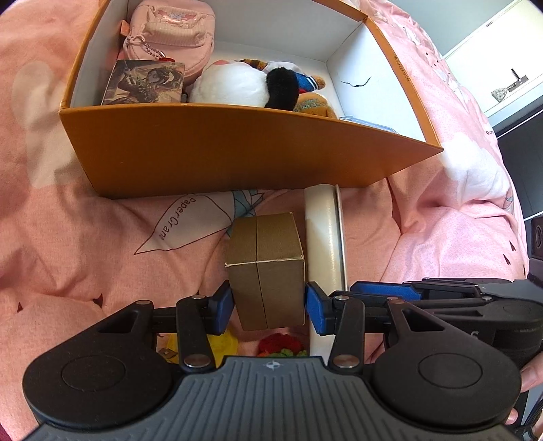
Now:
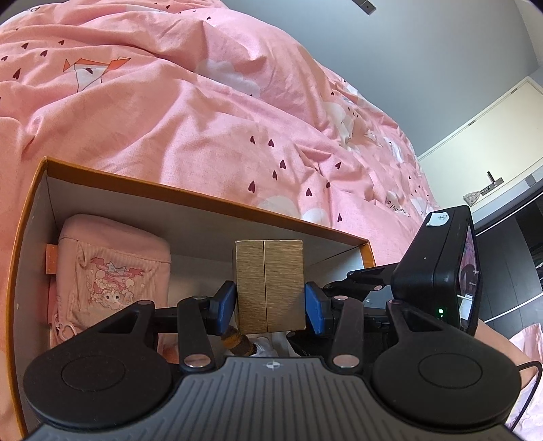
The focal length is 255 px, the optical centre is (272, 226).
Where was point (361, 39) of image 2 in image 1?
out of view
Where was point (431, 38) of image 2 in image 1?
out of view
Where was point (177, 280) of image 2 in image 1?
[218, 53]
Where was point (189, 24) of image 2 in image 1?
out of view
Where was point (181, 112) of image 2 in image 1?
out of view
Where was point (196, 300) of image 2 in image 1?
on the gripper
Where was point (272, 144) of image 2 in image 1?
out of view
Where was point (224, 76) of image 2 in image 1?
out of view
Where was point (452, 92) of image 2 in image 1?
out of view
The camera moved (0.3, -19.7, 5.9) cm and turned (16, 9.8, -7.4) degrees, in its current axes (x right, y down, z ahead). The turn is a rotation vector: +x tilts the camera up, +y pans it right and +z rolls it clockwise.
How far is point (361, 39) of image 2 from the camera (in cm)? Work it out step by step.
Match in image 1: out of view, so can't triangulate
Estimated depth ≈ 138.4 cm
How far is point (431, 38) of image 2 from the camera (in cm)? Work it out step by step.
Match in image 1: out of view, so can't triangulate
Estimated depth ≈ 124.5 cm
